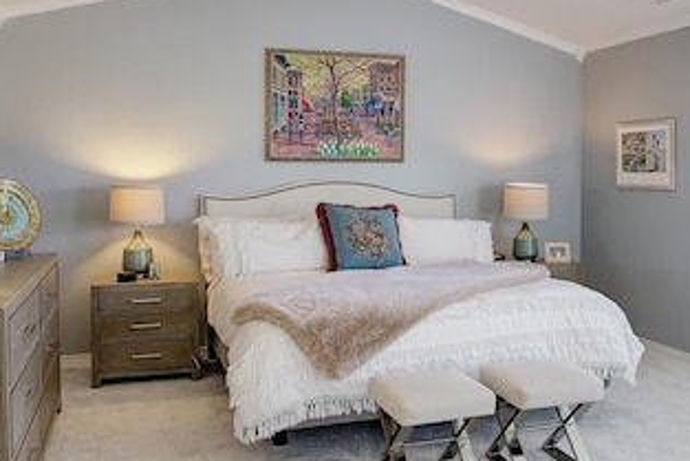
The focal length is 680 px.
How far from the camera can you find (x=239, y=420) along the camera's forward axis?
3.12 m

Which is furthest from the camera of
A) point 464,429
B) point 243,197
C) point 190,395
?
point 243,197

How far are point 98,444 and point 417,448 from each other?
156 cm

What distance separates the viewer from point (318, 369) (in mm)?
3121

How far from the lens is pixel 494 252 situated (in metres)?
5.47

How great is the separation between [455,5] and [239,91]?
6.21ft

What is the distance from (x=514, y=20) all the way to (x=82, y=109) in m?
3.41

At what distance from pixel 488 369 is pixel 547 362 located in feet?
0.97

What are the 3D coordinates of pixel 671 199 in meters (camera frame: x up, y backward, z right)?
(0.23, -4.86, 2.39)

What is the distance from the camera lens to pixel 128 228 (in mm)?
4894

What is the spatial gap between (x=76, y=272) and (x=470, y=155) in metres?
3.08

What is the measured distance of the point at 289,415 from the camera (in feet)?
10.4

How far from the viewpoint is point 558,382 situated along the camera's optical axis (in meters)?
3.00

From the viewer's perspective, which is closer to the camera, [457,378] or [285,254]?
[457,378]

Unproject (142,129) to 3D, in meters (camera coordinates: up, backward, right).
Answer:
(0.72, -4.85, -1.41)

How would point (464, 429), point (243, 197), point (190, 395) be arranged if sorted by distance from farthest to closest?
point (243, 197), point (190, 395), point (464, 429)

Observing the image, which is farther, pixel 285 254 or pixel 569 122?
pixel 569 122

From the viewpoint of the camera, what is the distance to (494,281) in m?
3.77

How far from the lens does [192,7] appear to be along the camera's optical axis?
488 cm

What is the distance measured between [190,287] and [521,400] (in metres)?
2.32

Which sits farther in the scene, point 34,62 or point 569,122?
point 569,122

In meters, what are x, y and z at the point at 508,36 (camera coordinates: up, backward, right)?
(1.63, -5.56, 1.37)

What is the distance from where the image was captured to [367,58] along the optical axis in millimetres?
5210
